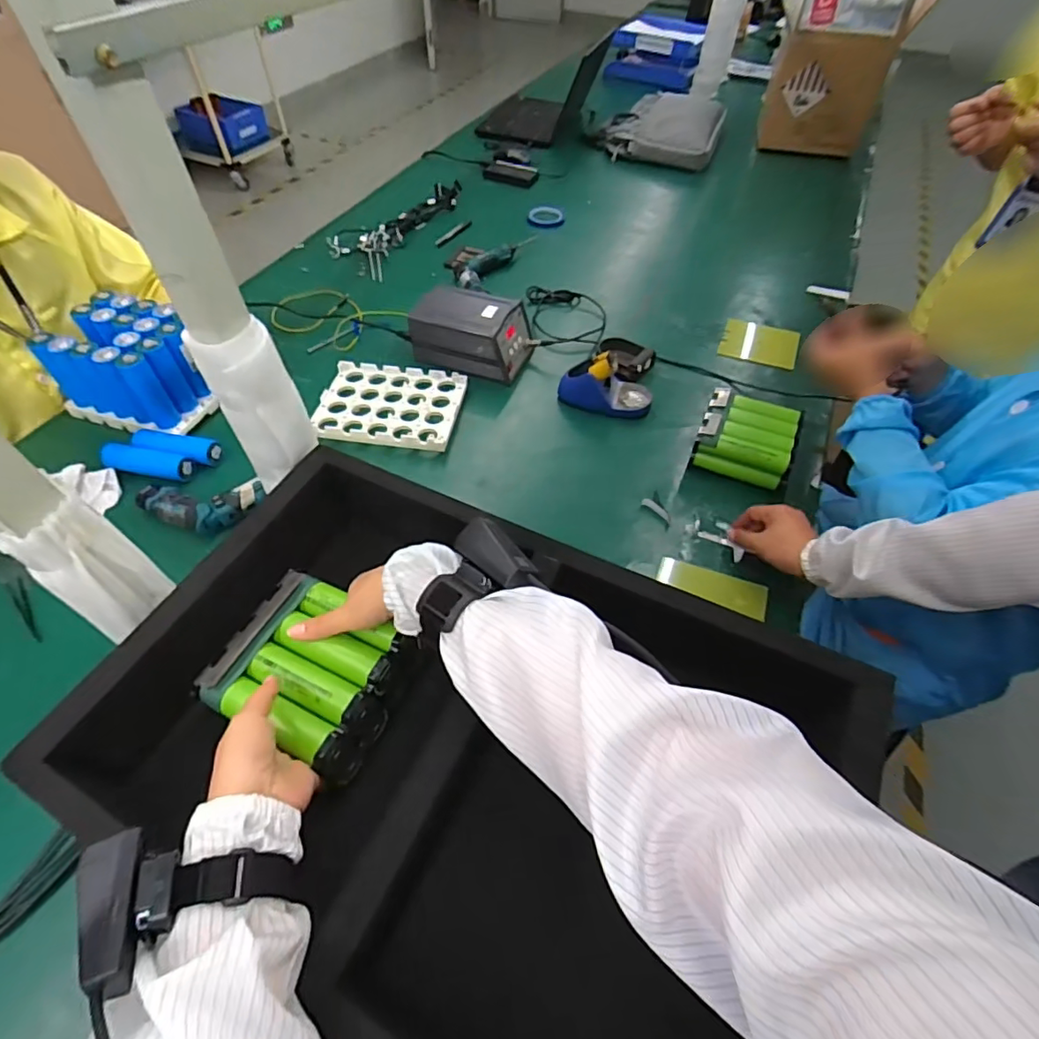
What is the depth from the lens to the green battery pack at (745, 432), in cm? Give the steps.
Opposite edges: (700, 424), (792, 454)
Physical size across the line of sight ≈ 15.4 cm
Size in pixels = √((792 − 700)² + (454 − 424)²) = 97 px
Focal length ≈ 550 px
Distance from the camera = focal length × physical size / size in pixels = 550 × 15.4 / 97 = 87.3 cm
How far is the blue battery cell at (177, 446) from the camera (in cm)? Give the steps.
Opposite edges: (132, 436), (221, 455)
Physical size across the line of sight ≈ 14.8 cm
Size in pixels = √((221 − 132)² + (455 − 436)²) = 91 px
Distance from the camera = focal length × physical size / size in pixels = 550 × 14.8 / 91 = 89.5 cm
